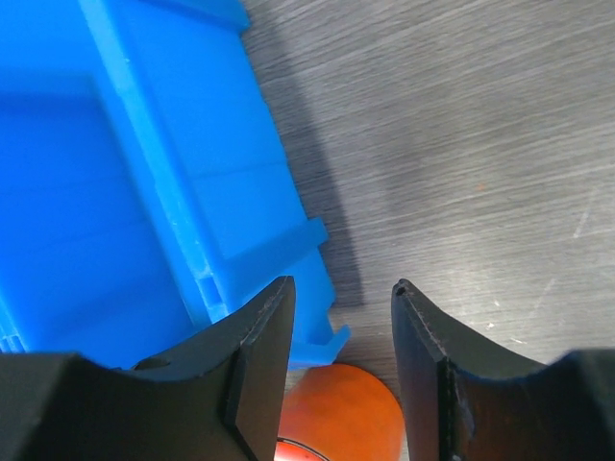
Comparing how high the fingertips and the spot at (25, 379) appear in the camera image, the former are higher.
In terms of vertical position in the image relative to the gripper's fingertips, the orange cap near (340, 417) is further down.
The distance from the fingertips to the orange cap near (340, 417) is 0.120 meters.
